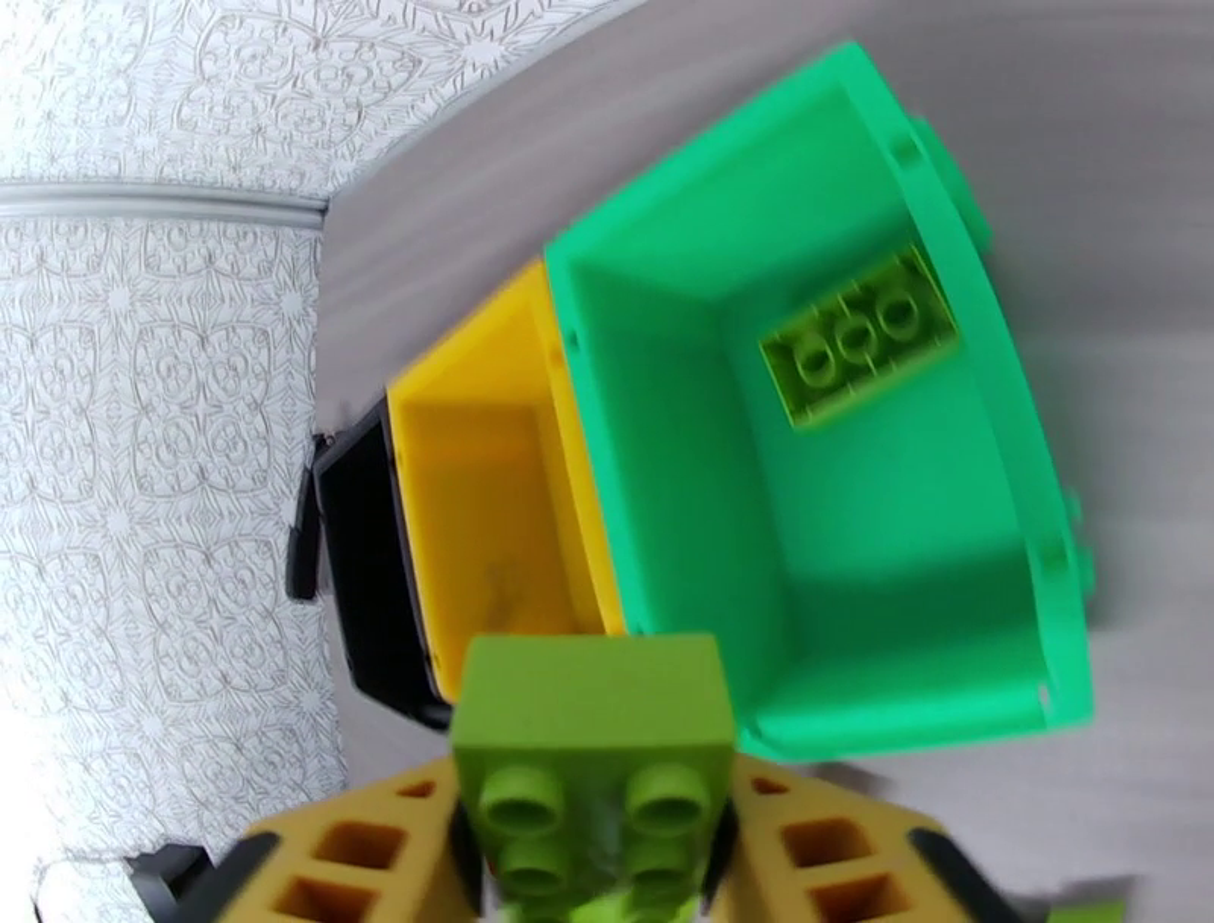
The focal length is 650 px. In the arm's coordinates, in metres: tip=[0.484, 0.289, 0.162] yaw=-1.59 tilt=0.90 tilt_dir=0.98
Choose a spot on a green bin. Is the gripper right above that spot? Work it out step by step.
Green bin: at (862, 527)
Where the gripper would land: (922, 608)
Error right in the image ≈ -0.024 m
Error up in the image ≈ 0.025 m
Image right, in the arm's axes = (cos(yaw), sin(yaw)) = (cos(-1.59), sin(-1.59)) = (-0.019, -1.000)
Image up, in the arm's axes = (-sin(yaw), cos(yaw)) = (1.000, -0.019)
Move = error right * image right + error up * image up = -0.024 * (-0.019, -1.000) + 0.025 * (1.000, -0.019) = (0.025, 0.024) m
Goal = tip + move = (0.484, 0.289) + (0.025, 0.024) = (0.509, 0.313) m
Distance to move = sqrt(0.025^2 + 0.024^2) = 0.035 m
Lined up (within 0.02 m)? 0.035 >= 0.02, so no
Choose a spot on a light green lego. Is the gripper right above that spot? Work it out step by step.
Light green lego: at (592, 744)
Where the gripper would land: (922, 608)
Error right in the image ≈ 0.016 m, ignoring height (the point only appears left of the landing spot because of the viewpoint)
Error up in the image ≈ 0.020 m, ignoring height (the point only appears below the landing spot because of the viewpoint)
Image right, in the arm's axes = (cos(yaw), sin(yaw)) = (cos(-1.59), sin(-1.59)) = (-0.019, -1.000)
Image up, in the arm's axes = (-sin(yaw), cos(yaw)) = (1.000, -0.019)
Move = error right * image right + error up * image up = 0.016 * (-0.019, -1.000) + 0.020 * (1.000, -0.019) = (0.020, -0.016) m
Goal = tip + move = (0.484, 0.289) + (0.020, -0.016) = (0.504, 0.273) m
Distance to move = sqrt(0.020^2 + (-0.016)^2) = 0.026 m
Lined up (within 0.02 m)? 0.026 >= 0.02, so no
